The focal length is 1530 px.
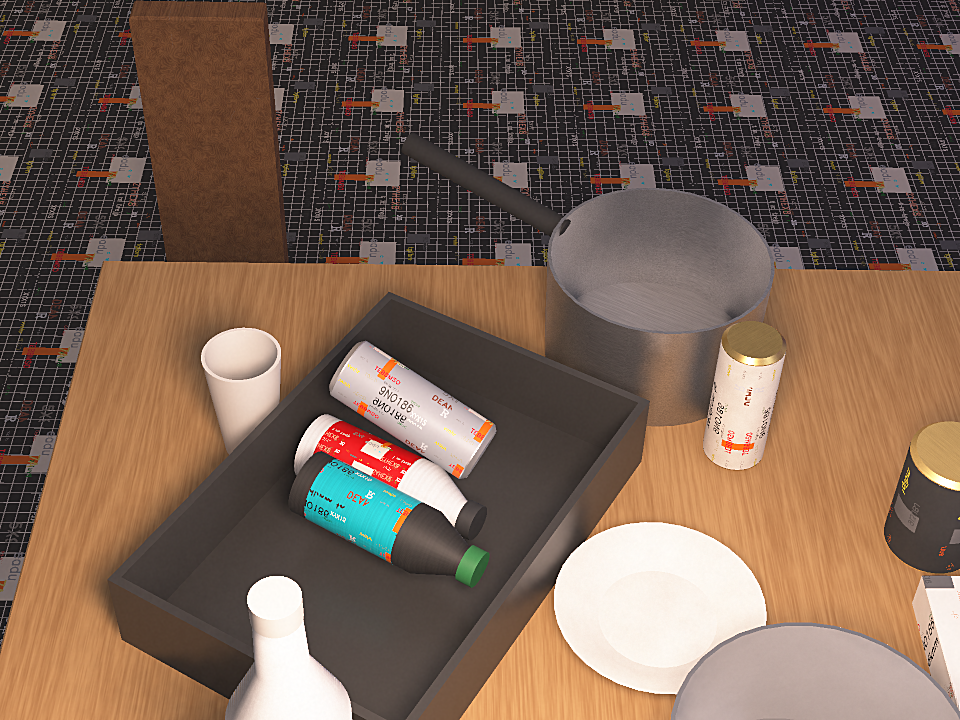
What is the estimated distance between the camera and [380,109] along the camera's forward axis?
3.098m

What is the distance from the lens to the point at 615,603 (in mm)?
1210

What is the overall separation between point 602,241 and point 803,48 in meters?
2.021

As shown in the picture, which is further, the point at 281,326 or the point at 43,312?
the point at 43,312

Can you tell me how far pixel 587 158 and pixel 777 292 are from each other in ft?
5.050

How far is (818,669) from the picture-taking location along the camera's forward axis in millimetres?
1092

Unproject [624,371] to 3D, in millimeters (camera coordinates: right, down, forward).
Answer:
(125, 10, 1315)

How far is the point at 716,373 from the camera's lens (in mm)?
1270

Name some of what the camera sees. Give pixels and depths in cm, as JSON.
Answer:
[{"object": "plate", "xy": [653, 602], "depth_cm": 121.1}, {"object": "pot", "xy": [637, 283], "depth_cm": 149.0}]

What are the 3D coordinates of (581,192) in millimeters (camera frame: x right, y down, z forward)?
(194, -320, 2913)

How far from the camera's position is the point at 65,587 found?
3.986 feet

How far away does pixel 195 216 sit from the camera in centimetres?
251.2

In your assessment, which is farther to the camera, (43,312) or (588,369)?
(43,312)

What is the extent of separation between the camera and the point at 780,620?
1206 mm

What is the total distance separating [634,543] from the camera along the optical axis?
4.070 feet

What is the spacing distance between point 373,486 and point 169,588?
0.181m

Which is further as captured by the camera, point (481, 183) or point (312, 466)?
point (481, 183)

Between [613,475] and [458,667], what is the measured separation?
0.249 meters
